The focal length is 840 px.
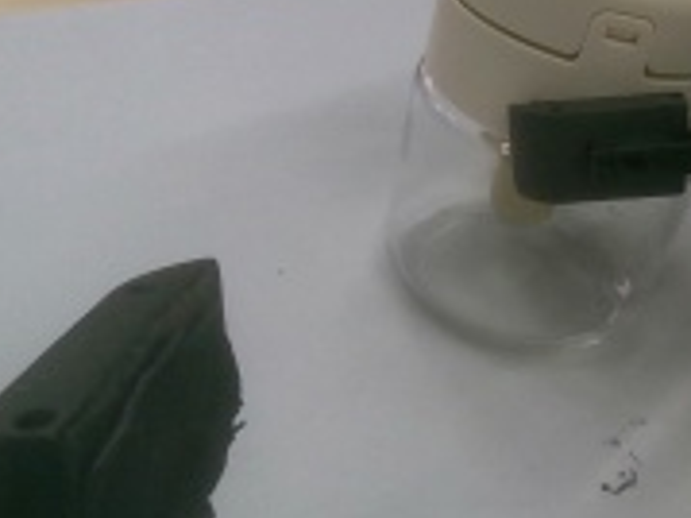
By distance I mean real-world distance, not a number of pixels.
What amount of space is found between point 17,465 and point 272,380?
163 mm

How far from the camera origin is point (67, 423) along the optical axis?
0.07 metres

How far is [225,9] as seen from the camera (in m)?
0.40

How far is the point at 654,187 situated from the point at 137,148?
0.19 meters

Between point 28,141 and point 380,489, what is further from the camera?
point 28,141

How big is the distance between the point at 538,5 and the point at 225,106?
17.8 centimetres

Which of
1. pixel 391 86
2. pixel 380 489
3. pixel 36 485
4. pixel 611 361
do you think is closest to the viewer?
pixel 36 485

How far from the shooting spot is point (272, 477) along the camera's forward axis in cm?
20.4

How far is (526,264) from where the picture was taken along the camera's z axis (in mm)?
221

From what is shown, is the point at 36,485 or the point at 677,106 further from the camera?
the point at 677,106

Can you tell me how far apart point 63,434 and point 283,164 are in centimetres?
24.8

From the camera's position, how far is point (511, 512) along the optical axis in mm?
202

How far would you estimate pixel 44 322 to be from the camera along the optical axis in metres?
0.24

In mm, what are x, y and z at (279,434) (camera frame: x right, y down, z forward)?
(-16, 44, 215)

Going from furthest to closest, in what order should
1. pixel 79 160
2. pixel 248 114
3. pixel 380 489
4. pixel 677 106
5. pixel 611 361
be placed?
pixel 248 114 → pixel 79 160 → pixel 611 361 → pixel 380 489 → pixel 677 106

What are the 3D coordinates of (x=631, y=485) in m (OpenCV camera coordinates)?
(0.075, 0.059, 0.212)

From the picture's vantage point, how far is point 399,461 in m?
0.21

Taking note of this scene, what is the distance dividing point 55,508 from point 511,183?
0.16 metres

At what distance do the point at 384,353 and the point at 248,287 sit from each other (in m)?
0.05

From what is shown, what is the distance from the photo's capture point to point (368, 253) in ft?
0.90

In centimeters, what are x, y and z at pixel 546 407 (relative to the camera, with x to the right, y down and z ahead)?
(5.6, 4.2, 23.0)

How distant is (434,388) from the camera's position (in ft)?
0.76

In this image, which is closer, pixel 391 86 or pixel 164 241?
pixel 164 241
